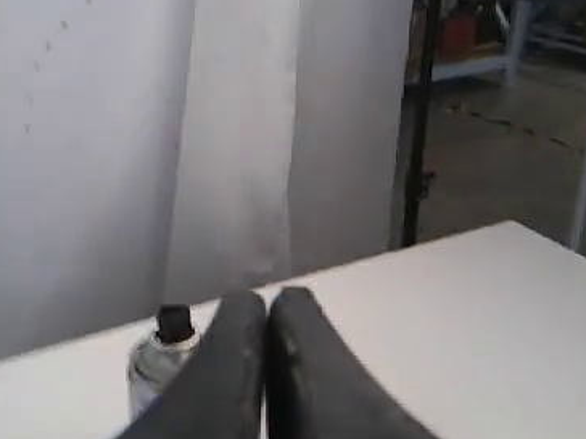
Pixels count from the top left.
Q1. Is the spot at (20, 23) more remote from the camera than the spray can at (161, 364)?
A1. yep

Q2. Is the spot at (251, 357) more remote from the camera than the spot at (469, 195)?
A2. nope

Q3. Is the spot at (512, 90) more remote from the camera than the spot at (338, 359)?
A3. yep

